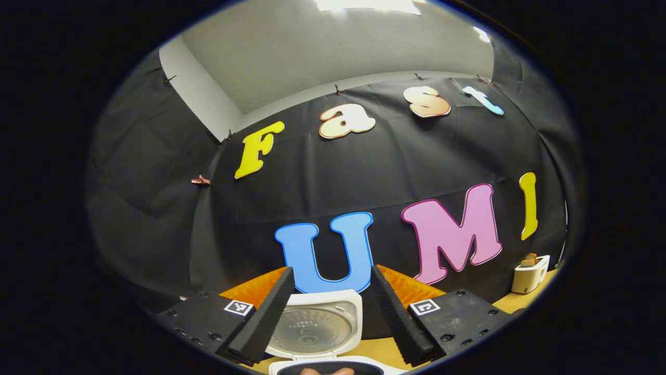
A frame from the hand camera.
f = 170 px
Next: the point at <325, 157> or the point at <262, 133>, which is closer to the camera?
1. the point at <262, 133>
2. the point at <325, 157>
2

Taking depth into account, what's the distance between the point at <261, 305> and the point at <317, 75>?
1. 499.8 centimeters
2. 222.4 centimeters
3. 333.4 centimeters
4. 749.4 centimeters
2

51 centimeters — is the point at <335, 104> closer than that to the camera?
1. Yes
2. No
2

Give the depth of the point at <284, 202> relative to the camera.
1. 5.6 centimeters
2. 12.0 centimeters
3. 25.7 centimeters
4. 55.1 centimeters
4

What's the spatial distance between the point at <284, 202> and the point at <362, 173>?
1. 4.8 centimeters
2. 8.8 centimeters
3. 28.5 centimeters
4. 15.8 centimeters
3

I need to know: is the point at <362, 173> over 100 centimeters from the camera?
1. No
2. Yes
1

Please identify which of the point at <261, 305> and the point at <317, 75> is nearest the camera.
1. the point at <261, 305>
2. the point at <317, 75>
1

